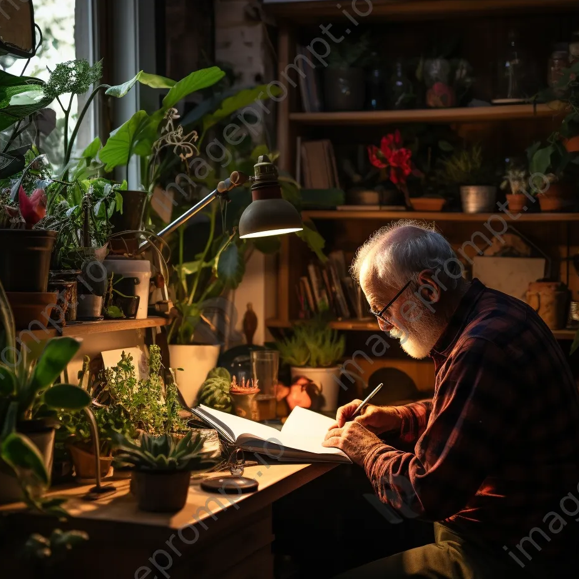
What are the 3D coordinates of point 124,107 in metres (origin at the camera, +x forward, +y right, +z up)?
(2.83, -0.58, 0.65)

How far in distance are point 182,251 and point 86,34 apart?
809mm

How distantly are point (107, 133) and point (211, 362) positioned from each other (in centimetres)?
88

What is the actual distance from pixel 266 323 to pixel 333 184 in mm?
631

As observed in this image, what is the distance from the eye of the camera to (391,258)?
6.28 feet

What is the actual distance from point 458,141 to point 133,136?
155cm

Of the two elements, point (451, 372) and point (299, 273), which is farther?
point (299, 273)

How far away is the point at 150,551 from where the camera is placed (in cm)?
145

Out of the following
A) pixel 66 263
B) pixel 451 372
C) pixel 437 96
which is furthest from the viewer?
pixel 437 96

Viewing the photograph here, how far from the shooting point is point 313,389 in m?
3.00

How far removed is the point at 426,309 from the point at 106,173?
1.31 meters

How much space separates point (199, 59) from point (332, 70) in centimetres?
53

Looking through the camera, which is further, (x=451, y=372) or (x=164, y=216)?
(x=164, y=216)

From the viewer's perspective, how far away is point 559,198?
3.02 metres

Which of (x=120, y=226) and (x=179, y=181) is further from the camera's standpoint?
(x=179, y=181)

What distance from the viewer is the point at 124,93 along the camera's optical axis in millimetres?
2137

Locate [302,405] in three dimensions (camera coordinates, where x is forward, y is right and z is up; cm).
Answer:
(289, 5, -42)

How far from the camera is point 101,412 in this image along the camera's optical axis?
178 cm

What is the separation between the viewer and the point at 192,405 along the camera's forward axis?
8.17 feet

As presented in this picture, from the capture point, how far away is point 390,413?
2.14 meters

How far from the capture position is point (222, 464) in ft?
6.09

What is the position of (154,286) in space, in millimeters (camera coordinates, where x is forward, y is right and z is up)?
(2386, -403, 8)

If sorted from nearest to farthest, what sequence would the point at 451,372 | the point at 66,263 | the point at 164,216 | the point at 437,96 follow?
the point at 451,372 < the point at 66,263 < the point at 164,216 < the point at 437,96
